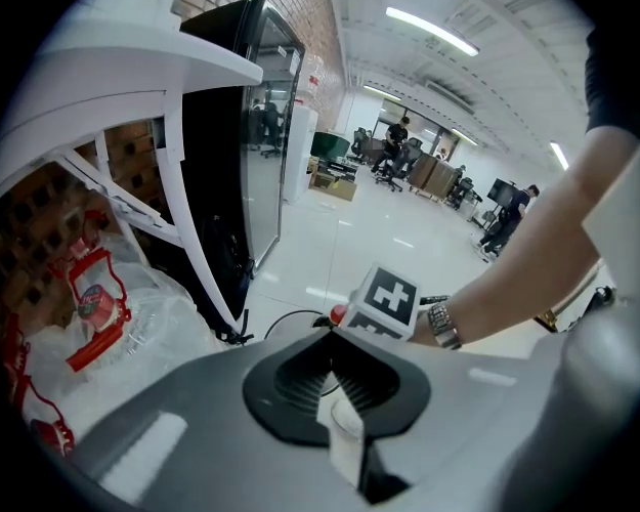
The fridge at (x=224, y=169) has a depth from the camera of 1.3ft.
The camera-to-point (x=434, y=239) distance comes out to 5.8ft.
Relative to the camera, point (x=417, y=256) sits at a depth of 4.4ft.
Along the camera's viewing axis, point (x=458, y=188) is 10.6ft out.
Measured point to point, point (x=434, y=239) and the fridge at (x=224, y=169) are 7.6ft apart.
